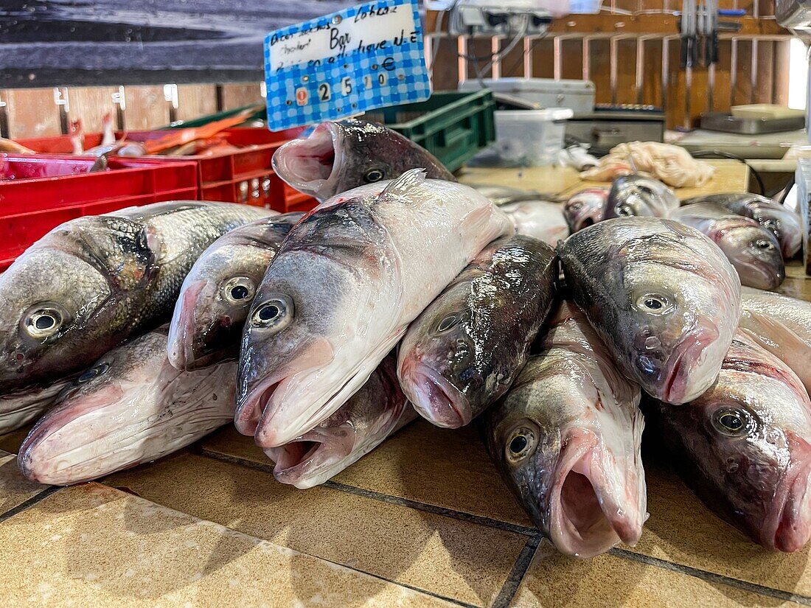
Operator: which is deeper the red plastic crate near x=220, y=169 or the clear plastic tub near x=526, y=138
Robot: the clear plastic tub
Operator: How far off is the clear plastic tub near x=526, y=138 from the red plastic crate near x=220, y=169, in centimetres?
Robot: roughly 118.0 cm
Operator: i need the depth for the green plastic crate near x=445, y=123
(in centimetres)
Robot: The green plastic crate near x=445, y=123 sits about 193.4 cm away.
